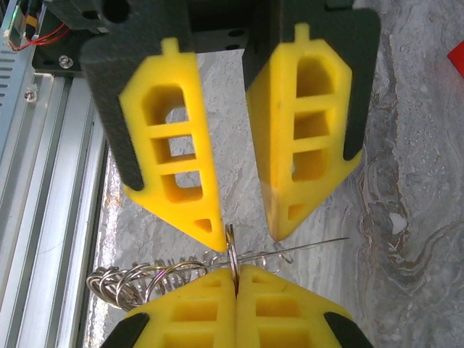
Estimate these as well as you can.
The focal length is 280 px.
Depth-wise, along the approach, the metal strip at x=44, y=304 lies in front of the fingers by 96 mm.
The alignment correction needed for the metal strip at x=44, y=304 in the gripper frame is 157 mm to the left and 125 mm down.
